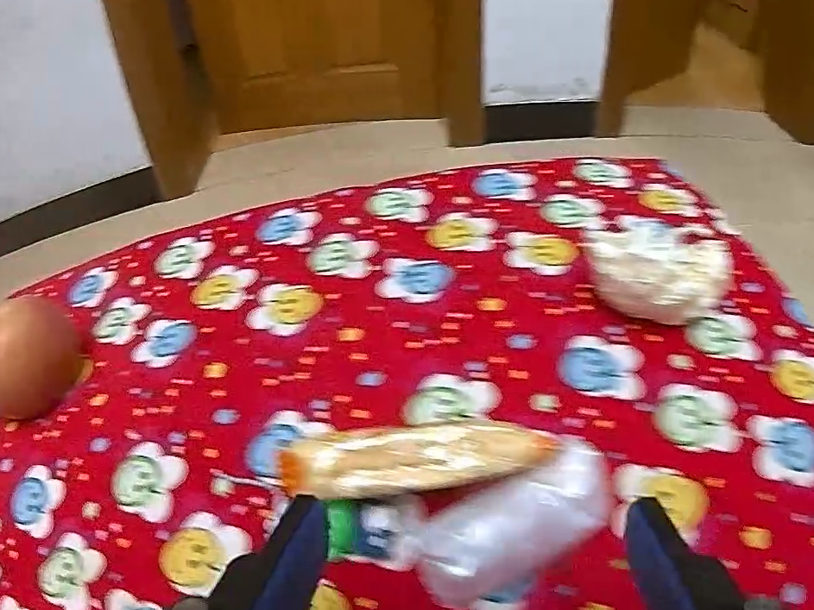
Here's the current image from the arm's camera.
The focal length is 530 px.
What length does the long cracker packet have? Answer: Somewhere around 9.5 centimeters.
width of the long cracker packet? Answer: Approximately 2.2 centimeters.
